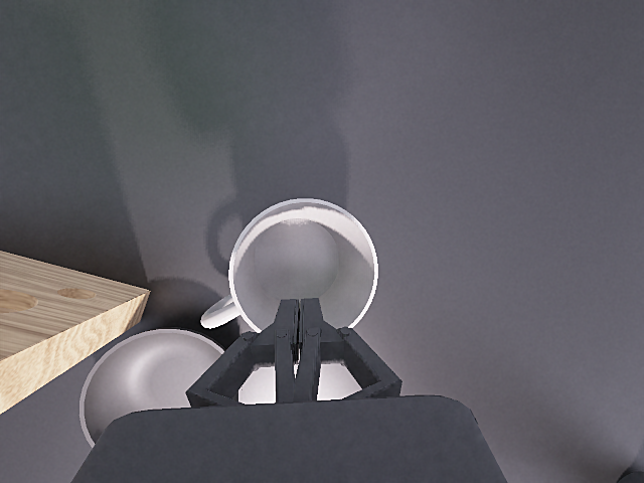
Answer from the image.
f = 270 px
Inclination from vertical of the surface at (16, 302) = 88 degrees
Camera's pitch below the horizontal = 80 degrees
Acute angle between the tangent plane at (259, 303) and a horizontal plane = 84 degrees
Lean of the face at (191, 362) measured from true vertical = 90 degrees
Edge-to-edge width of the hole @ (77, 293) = 2.0 cm
